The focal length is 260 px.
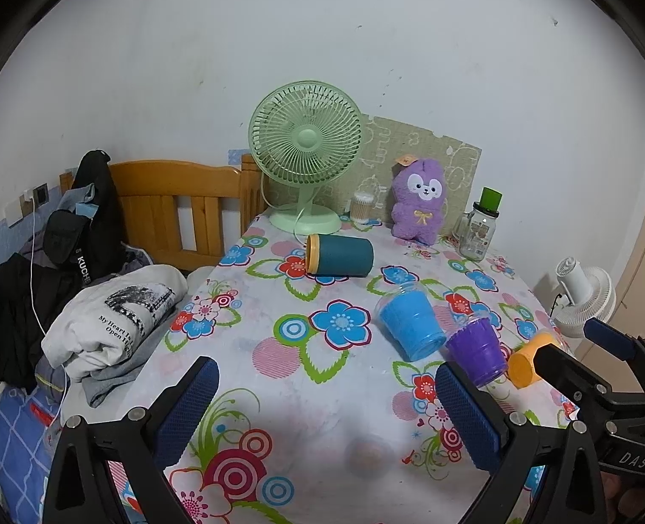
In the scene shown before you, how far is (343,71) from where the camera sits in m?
0.53

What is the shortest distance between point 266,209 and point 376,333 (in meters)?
0.48

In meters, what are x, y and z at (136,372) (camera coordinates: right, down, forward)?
(-0.335, 0.189, 0.350)

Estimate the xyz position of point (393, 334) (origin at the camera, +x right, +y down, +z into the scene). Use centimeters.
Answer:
(8.9, 9.1, 31.1)

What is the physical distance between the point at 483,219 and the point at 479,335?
39.4cm

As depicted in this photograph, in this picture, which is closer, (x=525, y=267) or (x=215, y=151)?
(x=215, y=151)

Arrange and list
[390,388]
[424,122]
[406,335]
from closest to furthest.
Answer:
[390,388] → [406,335] → [424,122]

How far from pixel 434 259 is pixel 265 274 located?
0.38 meters

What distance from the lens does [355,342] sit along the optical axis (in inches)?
12.45

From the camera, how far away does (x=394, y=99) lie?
1.827 feet

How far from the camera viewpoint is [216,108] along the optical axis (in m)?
0.59

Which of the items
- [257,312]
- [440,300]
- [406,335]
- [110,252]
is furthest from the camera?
[110,252]

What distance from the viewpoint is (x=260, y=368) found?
265 mm

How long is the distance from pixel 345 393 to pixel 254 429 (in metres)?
0.10

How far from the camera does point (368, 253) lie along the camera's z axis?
43.4 centimetres

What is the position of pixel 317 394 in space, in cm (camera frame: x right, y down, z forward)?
(-0.5, 13.6, 24.6)

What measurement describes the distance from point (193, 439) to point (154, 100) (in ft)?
2.84

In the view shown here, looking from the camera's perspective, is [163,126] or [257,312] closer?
[257,312]

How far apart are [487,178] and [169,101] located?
3.137 ft

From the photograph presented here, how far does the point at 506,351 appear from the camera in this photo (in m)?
0.32

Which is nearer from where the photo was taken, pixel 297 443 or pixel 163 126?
pixel 297 443

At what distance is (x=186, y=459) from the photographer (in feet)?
0.52

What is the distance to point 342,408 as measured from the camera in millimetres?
234
